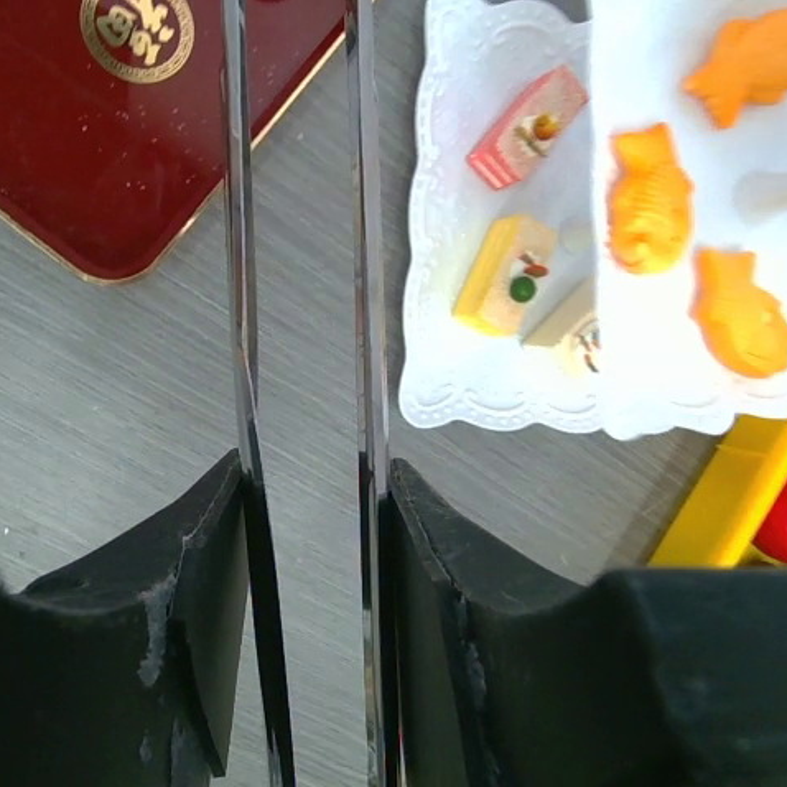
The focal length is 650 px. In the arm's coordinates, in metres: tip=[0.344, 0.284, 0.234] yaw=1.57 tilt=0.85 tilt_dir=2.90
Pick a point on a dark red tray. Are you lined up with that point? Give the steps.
Dark red tray: at (71, 111)
Where the gripper would land if lowered vertically: (221, 402)
Gap right in the picture ≈ -0.075 m
Gap up in the picture ≈ 0.148 m
Picture right, in the arm's axes = (cos(yaw), sin(yaw)) = (cos(1.57), sin(1.57)) = (0.001, 1.000)
Picture up, in the arm's axes = (-sin(yaw), cos(yaw)) = (-1.000, 0.001)
Move = gap right · picture right + gap up · picture up = -0.075 · (0.001, 1.000) + 0.148 · (-1.000, 0.001) = (-0.148, -0.075) m
New position = tip + move = (0.344, 0.284) + (-0.148, -0.075) = (0.196, 0.209) m
Length of the move = √((-0.148)² + (-0.075)²) = 0.166 m
Lined up (within 0.02 m)? 0.166 ≥ 0.02, so no
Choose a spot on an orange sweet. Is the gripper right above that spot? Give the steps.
Orange sweet: at (649, 203)
Where the gripper would land if lowered vertically: (221, 402)
Gap right in the picture ≈ 0.151 m
Gap up in the picture ≈ 0.086 m
Picture right, in the arm's axes = (cos(yaw), sin(yaw)) = (cos(1.57), sin(1.57)) = (0.001, 1.000)
Picture up, in the arm's axes = (-sin(yaw), cos(yaw)) = (-1.000, 0.001)
Move = gap right · picture right + gap up · picture up = 0.151 · (0.001, 1.000) + 0.086 · (-1.000, 0.001) = (-0.086, 0.151) m
New position = tip + move = (0.344, 0.284) + (-0.086, 0.151) = (0.258, 0.435) m
Length of the move = √((-0.086)² + 0.151²) = 0.174 m
Lined up (within 0.02 m)? 0.174 ≥ 0.02, so no
